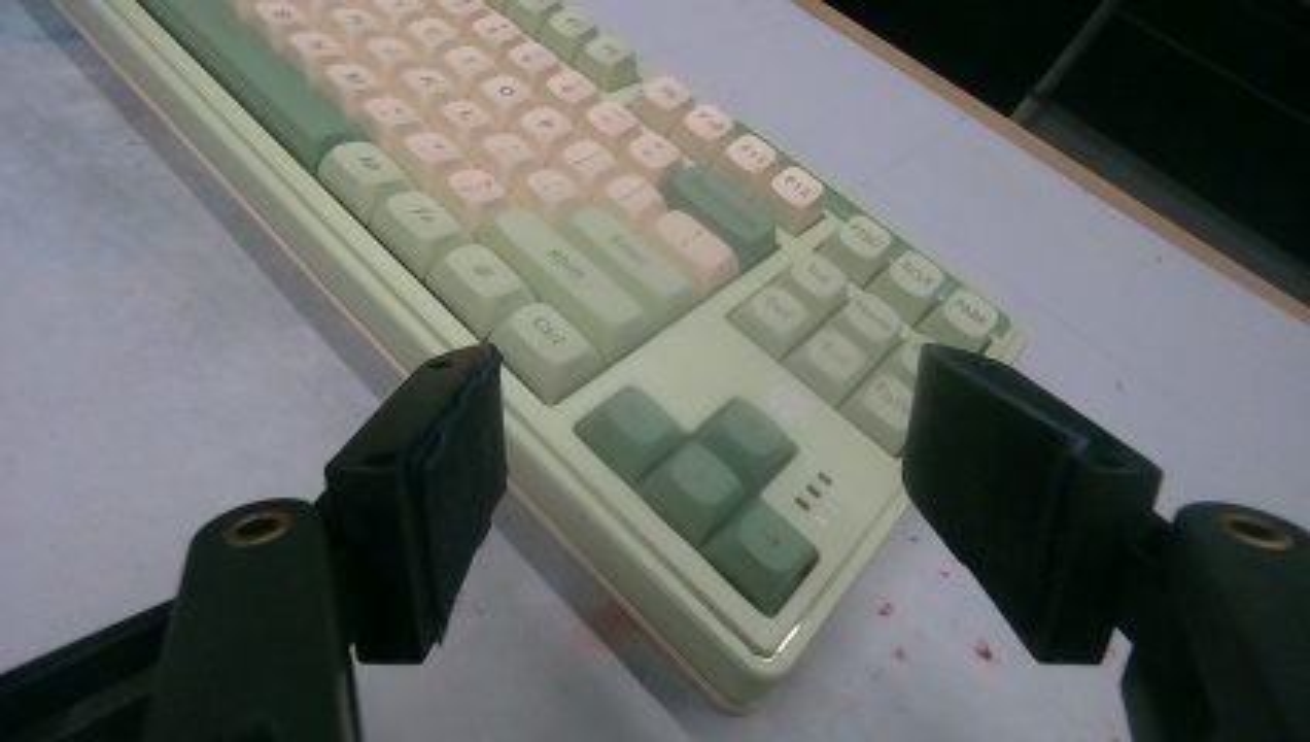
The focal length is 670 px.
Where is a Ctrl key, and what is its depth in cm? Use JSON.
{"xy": [548, 350], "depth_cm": 15.3}
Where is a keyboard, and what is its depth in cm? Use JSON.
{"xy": [508, 187], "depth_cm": 18.9}
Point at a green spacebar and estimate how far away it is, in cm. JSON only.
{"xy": [288, 106], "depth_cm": 18.1}
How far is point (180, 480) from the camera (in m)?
0.139
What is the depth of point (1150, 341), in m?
0.296
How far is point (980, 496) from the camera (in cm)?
8.3
